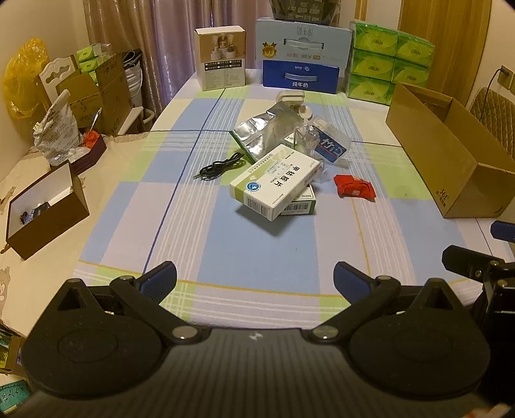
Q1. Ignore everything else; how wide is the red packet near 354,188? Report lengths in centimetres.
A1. 3 centimetres

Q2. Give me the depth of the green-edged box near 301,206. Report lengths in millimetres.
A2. 325 millimetres

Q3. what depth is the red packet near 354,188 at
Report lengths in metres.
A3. 0.36 metres

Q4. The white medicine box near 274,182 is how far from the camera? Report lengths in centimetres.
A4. 31 centimetres

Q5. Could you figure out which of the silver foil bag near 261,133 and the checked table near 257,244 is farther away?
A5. the silver foil bag

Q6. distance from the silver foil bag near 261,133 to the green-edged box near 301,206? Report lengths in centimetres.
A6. 17 centimetres

